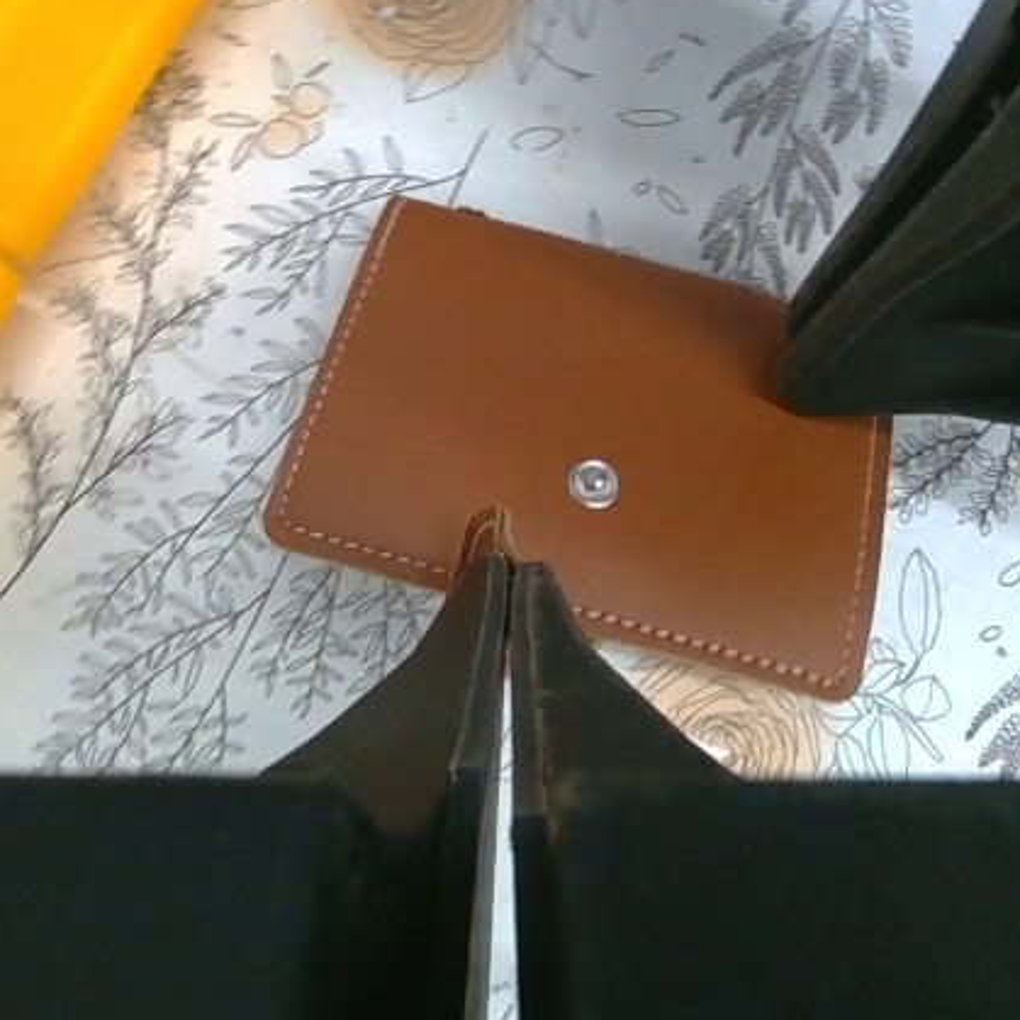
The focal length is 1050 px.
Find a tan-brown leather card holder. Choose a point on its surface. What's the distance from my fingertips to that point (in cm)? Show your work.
Where the fingertips would meet: pixel (513, 579), depth ≈ 14.9 cm
Tan-brown leather card holder: pixel (534, 356), depth ≈ 19.1 cm
Ahead = object depth - fingertip depth = 19.1 - 14.9 = 4.2 cm
Right of the fingertips ≈ 0.3 cm
Down from the fingertips ≈ -3.5 cm
Total distance = sqrt(ahead^2 + right^2 + down^2) = sqrt(4.2^2 + 0.3^2 + (-3.5)^2) = 5.5 cm
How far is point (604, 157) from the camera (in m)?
0.223
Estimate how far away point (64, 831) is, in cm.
3.2
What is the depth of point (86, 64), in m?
0.183
